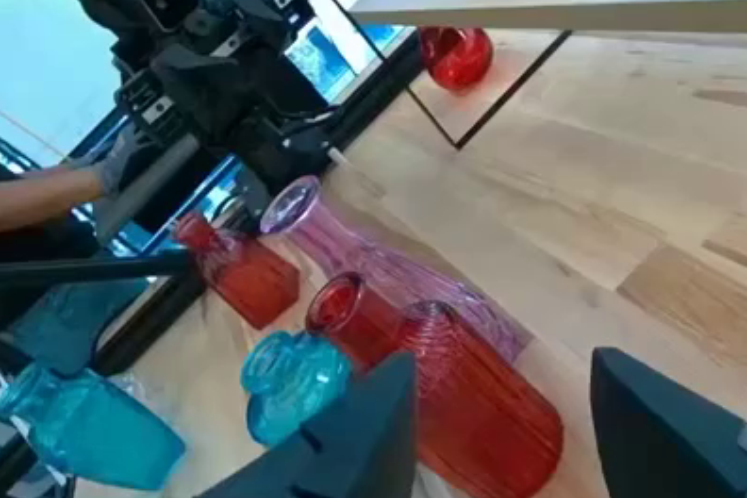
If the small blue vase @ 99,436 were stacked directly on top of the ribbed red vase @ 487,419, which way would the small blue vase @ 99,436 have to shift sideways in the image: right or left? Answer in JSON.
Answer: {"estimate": "right"}
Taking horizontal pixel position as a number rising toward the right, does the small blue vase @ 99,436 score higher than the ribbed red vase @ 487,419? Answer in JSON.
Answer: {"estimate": "no"}
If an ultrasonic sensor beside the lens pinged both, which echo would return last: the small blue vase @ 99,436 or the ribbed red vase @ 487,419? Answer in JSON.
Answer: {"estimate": "the small blue vase"}
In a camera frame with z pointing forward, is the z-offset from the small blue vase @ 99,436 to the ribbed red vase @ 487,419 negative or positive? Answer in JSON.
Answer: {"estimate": "negative"}
